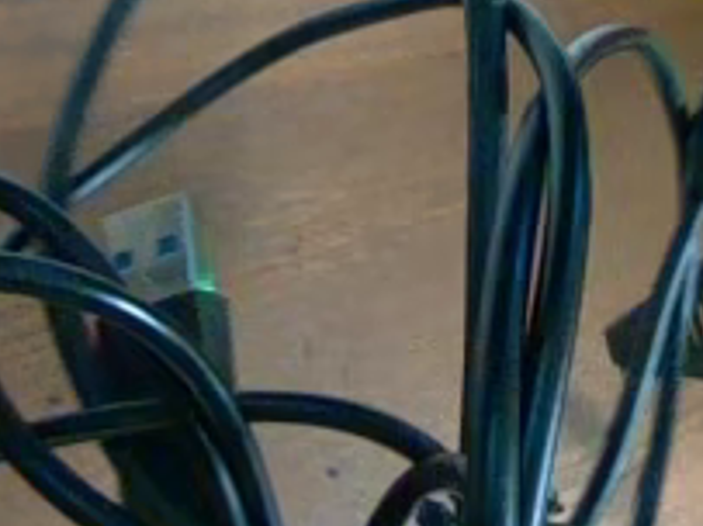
What is the distance between the camera and the point at (223, 219), in mm? Reply in plain English.
The distance between the lens and the point at (223, 219) is 562 millimeters.
What is the distance between the camera and the point at (638, 243), in mm? Reply in plain English.
The distance between the lens and the point at (638, 243) is 710 millimeters.
What is the distance between the camera and the point at (278, 309), in mm? Reply in plain English.
The distance between the lens and the point at (278, 309) is 561 millimeters.
What is the distance between the camera and the point at (32, 98), in mm? Reply in plain English.
The distance between the lens and the point at (32, 98) is 532 millimeters.
What is the distance between the camera and the point at (257, 278), in mm? Reply in plain English.
The distance between the lens and the point at (257, 278) is 559 millimeters.
What is the distance between the camera and the point at (247, 202), in mm? Reply in plain English.
The distance between the lens and the point at (247, 202) is 571 millimeters.
Checking: how far is the point at (614, 233) from my camera right now, in mm? Reply in plain English.
The photo places the point at (614, 233) at a depth of 702 millimeters.
